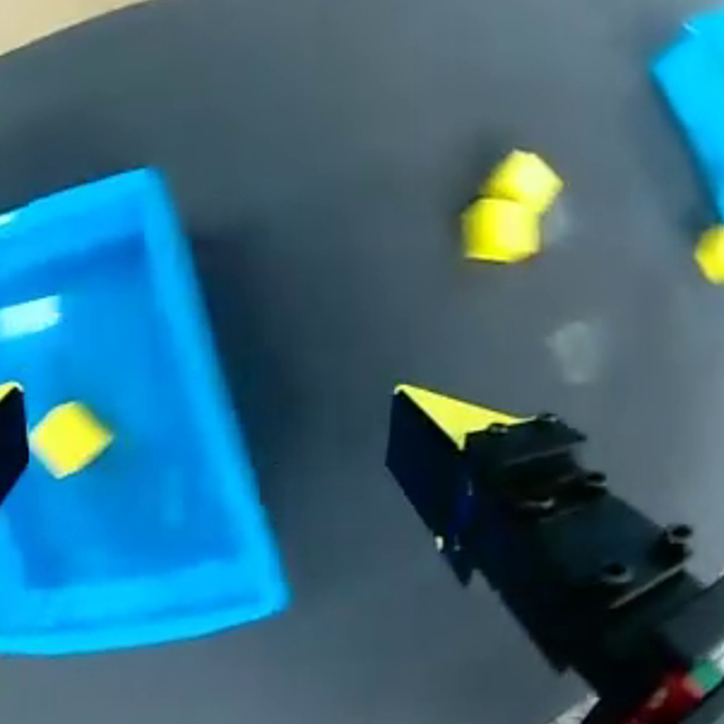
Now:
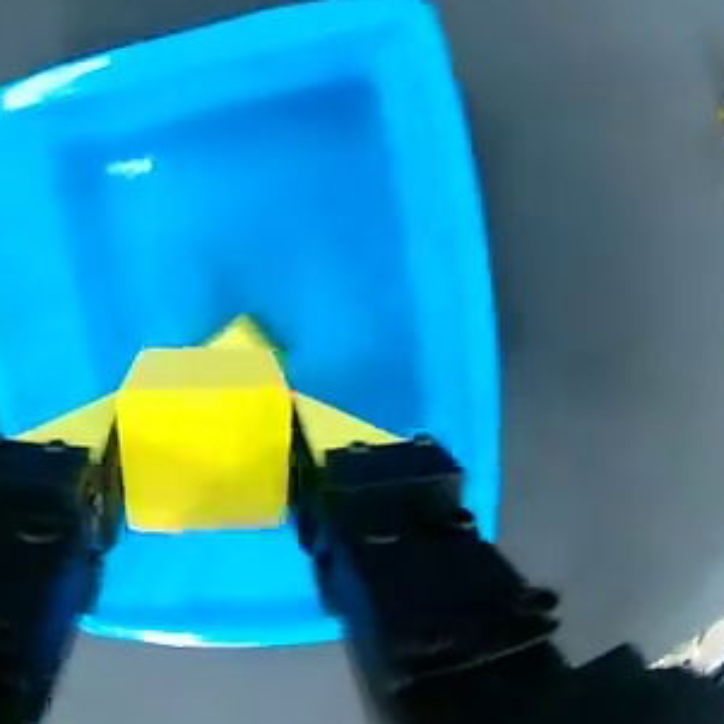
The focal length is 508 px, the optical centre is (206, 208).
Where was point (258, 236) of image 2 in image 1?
[86, 350]
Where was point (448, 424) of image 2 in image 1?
[227, 467]
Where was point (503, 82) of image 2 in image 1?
[259, 219]
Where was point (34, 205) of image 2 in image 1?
out of view
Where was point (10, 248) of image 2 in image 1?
out of view
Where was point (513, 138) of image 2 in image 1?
[270, 258]
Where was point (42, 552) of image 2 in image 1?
on the gripper
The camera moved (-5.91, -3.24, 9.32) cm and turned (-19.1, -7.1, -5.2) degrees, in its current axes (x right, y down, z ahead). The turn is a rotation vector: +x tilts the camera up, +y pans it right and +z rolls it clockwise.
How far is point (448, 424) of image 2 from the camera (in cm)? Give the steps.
In image 1: (227, 467)
Lens distortion: too large to triangulate
Depth ≈ 16.4 cm
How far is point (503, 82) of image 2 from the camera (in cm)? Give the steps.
In image 1: (259, 219)
Lens distortion: too large to triangulate
Depth ≈ 19.3 cm
